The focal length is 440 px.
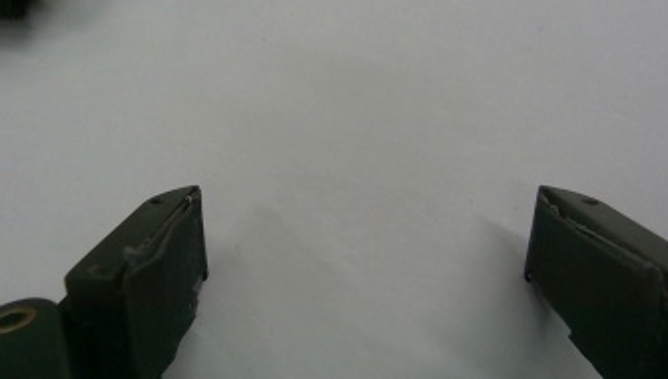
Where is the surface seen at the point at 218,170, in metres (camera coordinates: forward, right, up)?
(0.119, -0.032, 0.005)

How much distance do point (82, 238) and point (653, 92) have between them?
0.560 ft

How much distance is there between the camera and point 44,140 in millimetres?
123

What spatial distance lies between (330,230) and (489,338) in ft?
0.149

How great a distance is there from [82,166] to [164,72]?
0.125 ft

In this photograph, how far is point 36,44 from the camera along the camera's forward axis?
0.140 meters

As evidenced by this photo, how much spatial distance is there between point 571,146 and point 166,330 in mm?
116

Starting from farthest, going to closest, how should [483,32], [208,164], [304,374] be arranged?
[483,32] → [208,164] → [304,374]

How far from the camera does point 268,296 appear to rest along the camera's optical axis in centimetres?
10.4

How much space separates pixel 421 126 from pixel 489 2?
2.42 inches

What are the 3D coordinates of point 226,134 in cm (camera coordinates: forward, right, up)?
(12.5, -3.1, 1.6)

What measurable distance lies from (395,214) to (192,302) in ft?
0.178

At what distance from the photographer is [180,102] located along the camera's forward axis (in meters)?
0.130

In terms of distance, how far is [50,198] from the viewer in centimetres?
11.5

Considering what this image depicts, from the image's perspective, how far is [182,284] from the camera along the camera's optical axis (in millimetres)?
77

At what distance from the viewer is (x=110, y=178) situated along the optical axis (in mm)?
118

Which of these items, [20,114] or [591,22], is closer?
[20,114]

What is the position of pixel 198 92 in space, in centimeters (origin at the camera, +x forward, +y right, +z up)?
(13.2, -4.1, 3.0)

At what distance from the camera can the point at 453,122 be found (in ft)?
0.419

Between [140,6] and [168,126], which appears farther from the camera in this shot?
[140,6]

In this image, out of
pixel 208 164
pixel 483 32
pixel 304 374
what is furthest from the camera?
pixel 483 32

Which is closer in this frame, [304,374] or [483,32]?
[304,374]

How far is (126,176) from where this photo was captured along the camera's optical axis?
0.118 metres
